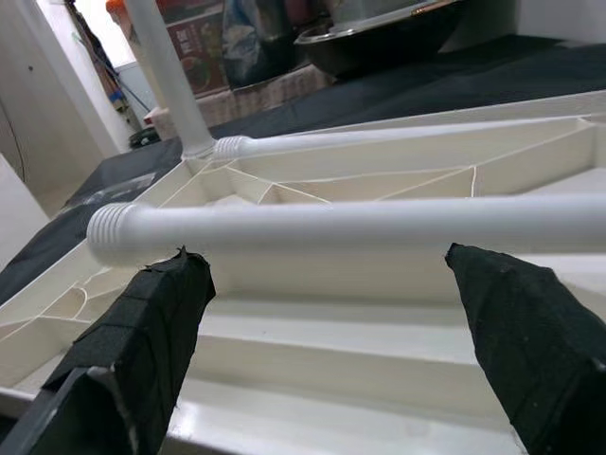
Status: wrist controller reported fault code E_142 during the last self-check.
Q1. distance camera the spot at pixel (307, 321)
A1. ~237mm

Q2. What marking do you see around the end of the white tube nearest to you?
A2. Ridged rings

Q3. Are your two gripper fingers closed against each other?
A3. No, they're apart.

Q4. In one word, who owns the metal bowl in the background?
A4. Unknown

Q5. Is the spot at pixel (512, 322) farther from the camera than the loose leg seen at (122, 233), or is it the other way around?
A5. the loose leg seen at (122, 233)

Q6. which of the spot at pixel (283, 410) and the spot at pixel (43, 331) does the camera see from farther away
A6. the spot at pixel (43, 331)

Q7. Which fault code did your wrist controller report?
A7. E_142

